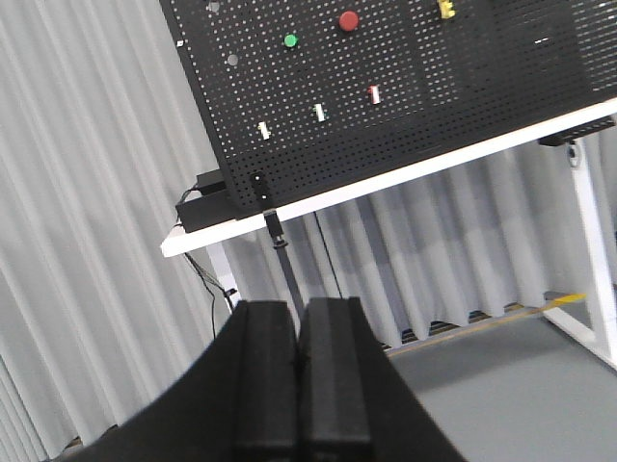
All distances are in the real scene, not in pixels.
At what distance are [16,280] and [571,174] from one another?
6.231 feet

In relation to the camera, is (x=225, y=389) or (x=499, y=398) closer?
(x=225, y=389)

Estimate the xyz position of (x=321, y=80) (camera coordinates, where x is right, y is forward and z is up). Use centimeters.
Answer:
(5.1, 102.6, 28.1)

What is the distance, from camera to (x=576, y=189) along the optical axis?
1360mm

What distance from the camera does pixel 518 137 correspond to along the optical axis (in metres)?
1.05

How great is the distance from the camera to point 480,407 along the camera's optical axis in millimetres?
1485

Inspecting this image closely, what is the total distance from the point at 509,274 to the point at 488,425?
68.6 centimetres

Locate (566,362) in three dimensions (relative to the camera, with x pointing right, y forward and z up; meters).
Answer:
(0.878, 1.567, -0.498)

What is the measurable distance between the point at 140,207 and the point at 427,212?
1.08 m

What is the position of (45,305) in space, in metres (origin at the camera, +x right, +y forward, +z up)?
(-0.963, 1.831, -0.365)

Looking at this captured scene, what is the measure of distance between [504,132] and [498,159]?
732 mm

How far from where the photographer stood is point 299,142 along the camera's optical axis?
104.7 cm

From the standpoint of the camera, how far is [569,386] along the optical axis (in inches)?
57.33

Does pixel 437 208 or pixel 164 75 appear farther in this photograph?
pixel 437 208

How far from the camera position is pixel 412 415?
76 mm

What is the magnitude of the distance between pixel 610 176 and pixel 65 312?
7.419ft

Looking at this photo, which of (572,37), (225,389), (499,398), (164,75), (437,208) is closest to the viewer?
(225,389)

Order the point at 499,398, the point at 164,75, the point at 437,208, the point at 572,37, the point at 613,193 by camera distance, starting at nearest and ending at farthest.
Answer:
1. the point at 572,37
2. the point at 499,398
3. the point at 164,75
4. the point at 437,208
5. the point at 613,193

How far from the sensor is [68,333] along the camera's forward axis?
1.87m

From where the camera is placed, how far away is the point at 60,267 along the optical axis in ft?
5.88

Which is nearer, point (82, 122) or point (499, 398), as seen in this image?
point (499, 398)

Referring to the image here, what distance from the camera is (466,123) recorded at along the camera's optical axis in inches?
42.04

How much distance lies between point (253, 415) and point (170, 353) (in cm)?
194.8
